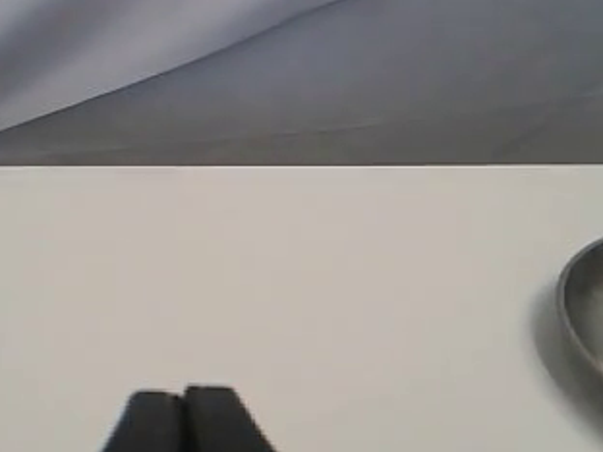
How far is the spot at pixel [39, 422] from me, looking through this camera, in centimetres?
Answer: 42.4
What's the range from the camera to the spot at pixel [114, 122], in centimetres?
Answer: 106.3
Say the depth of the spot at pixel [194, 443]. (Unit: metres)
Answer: 0.097
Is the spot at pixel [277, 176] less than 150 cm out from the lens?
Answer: Yes.
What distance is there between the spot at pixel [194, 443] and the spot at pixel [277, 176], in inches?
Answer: 23.0
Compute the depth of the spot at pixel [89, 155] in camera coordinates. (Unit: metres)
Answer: 1.080
